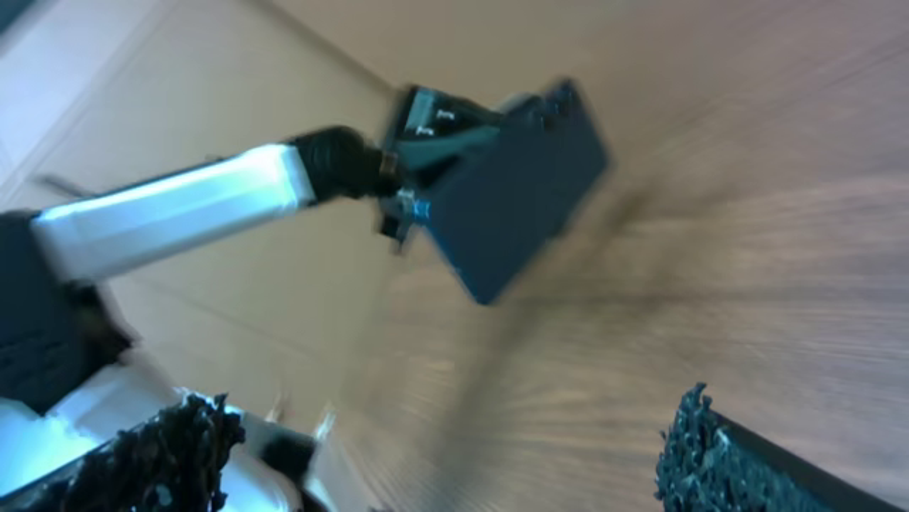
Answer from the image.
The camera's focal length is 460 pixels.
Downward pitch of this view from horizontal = 21 deg
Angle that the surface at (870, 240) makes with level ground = 0 deg
